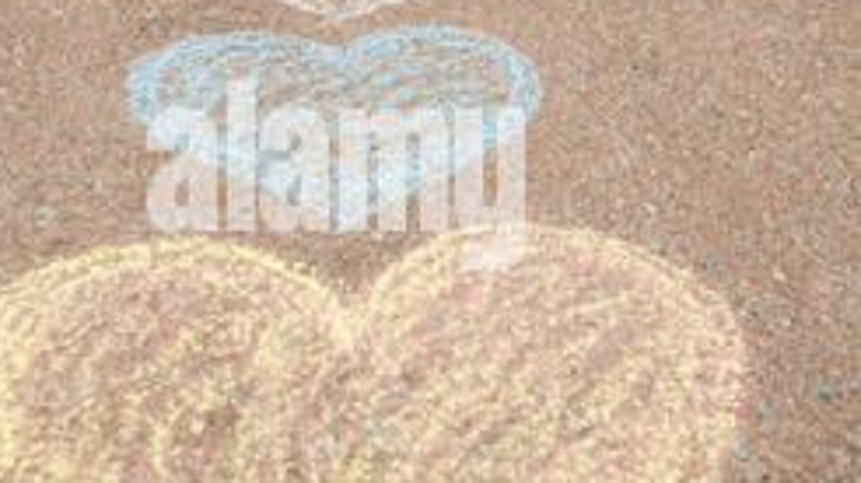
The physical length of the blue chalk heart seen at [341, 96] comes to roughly forty-nine centimetres.
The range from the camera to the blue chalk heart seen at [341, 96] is one hundred sixty-six centimetres.
